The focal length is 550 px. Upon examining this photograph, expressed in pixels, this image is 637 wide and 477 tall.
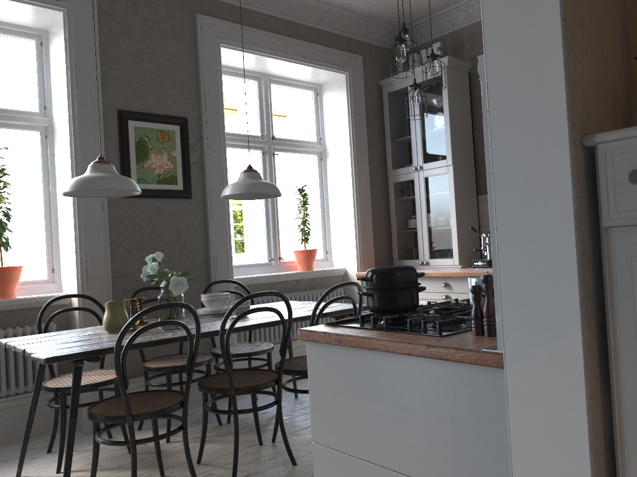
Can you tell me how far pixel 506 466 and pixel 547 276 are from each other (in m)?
0.46

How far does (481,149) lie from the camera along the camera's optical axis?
17.0ft

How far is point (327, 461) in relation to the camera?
1.69m

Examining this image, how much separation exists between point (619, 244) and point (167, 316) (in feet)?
7.67

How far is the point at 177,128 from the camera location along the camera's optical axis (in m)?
4.12

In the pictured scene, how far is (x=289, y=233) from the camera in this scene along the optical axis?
9658 mm

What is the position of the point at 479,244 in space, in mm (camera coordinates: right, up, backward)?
(1277, -55, -5136)

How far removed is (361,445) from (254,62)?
396cm

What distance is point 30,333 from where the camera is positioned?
11.8 feet

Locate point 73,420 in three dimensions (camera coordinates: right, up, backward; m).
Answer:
(-1.17, -0.80, -2.40)

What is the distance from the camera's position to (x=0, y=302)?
3.45m

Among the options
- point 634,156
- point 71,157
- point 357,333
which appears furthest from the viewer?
point 71,157

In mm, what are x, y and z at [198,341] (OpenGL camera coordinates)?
(-663, -473, -2532)

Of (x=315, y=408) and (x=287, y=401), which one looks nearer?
(x=315, y=408)

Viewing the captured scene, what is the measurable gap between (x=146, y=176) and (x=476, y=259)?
296 centimetres

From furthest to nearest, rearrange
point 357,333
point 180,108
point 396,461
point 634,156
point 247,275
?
point 247,275
point 180,108
point 357,333
point 396,461
point 634,156

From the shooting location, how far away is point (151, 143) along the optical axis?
3.98 metres

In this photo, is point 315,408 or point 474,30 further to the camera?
point 474,30

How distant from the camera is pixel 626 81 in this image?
48.0 inches

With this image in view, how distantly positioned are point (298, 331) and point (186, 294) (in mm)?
2567

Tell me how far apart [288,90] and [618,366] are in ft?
30.7

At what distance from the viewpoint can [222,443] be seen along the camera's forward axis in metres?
3.22
